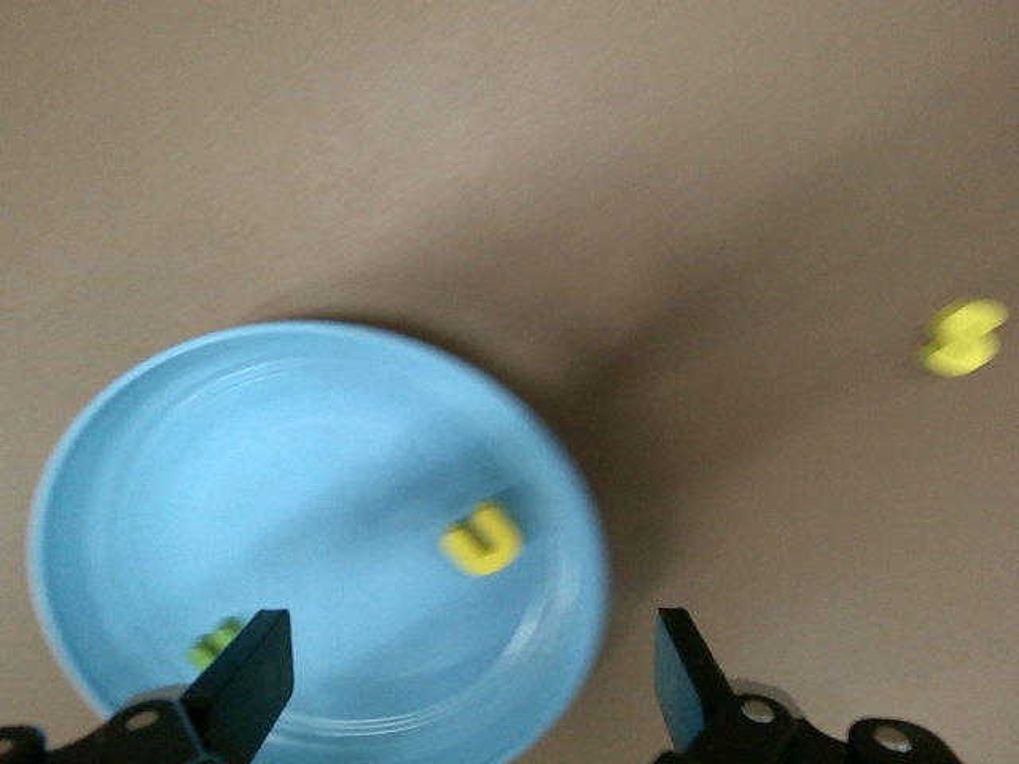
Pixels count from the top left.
I'm curious, is the yellow arch letter narrower than 5.5 centimetres? (yes/no)

yes

To reach the blue plate seen at (241,462), does the yellow arch letter need to go left or right, judging by the image?

left

